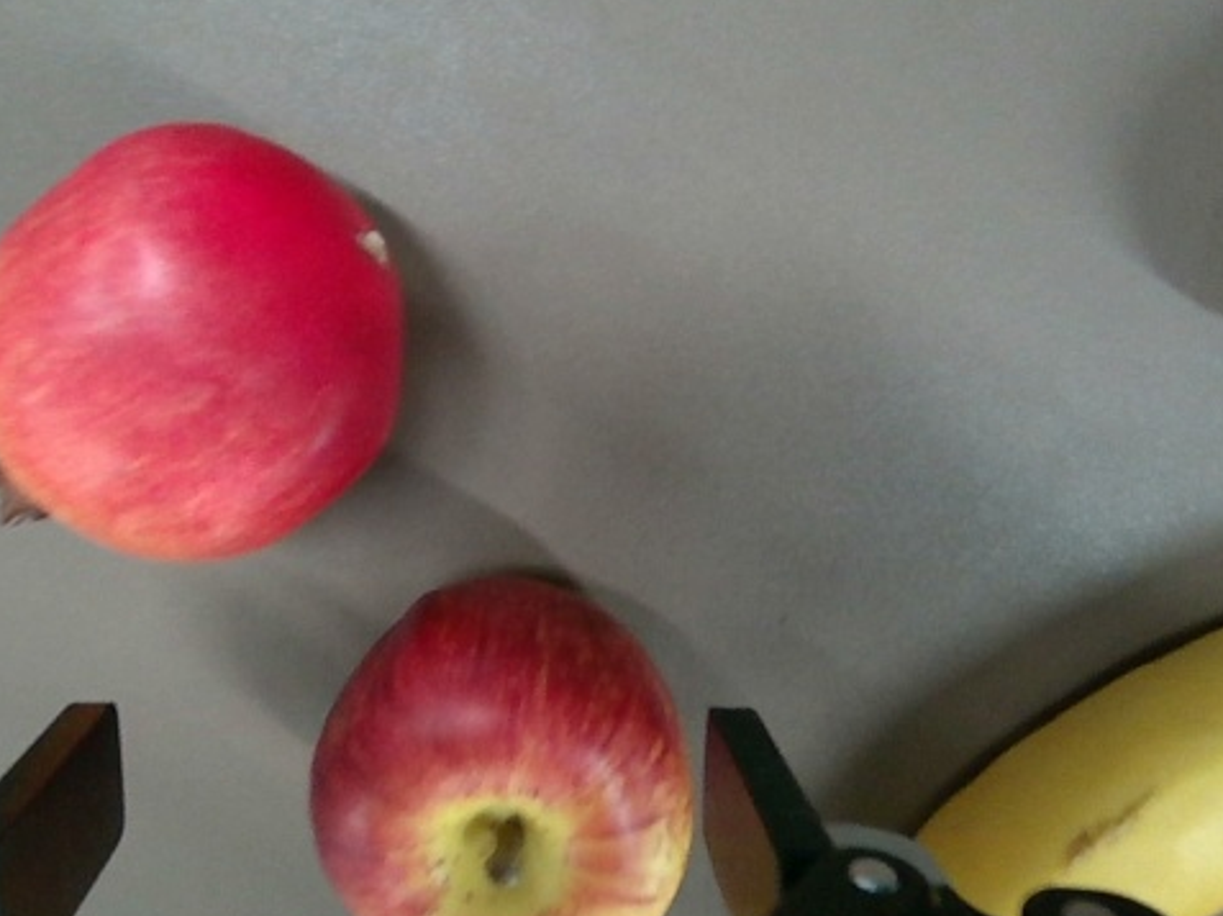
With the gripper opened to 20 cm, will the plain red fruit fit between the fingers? Yes
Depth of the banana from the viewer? ~19.1 cm
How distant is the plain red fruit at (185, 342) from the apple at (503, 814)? ~9.7 cm
